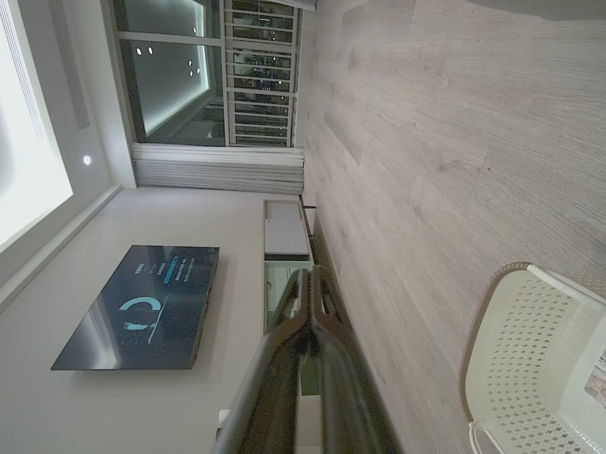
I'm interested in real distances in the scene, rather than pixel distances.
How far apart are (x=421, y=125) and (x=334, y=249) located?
134.8 centimetres

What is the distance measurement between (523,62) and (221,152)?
12.614ft

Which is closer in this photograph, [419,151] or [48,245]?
[419,151]

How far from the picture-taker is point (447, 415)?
33.64 inches

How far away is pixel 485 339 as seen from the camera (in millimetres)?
508

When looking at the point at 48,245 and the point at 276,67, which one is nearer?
the point at 48,245

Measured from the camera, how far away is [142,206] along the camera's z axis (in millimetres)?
3671

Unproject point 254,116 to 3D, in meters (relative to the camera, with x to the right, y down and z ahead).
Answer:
(-0.668, -1.514, 4.334)

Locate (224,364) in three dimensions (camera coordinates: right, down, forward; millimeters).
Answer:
(-454, 799, 1832)

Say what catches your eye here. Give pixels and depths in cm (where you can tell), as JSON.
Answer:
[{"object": "wall television", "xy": [141, 309], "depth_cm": 208.6}, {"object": "pleated curtain", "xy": [220, 176], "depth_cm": 418.5}, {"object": "dark window", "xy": [176, 70]}]

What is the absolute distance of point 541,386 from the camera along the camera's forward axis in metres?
0.507

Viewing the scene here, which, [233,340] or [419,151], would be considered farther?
[233,340]

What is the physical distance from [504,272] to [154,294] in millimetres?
2256

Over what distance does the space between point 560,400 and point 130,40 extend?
521.3 centimetres

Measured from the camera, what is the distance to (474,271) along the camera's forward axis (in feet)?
2.458

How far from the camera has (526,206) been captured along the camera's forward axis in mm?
596

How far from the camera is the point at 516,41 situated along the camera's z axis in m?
0.617

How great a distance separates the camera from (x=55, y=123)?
10.746 feet
